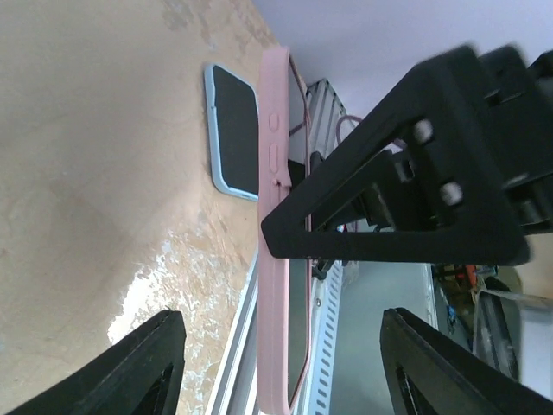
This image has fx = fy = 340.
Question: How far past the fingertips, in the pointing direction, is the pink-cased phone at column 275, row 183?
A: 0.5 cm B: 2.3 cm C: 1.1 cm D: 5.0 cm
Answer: D

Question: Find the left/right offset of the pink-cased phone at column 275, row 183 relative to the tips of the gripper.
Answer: 0.3 cm left

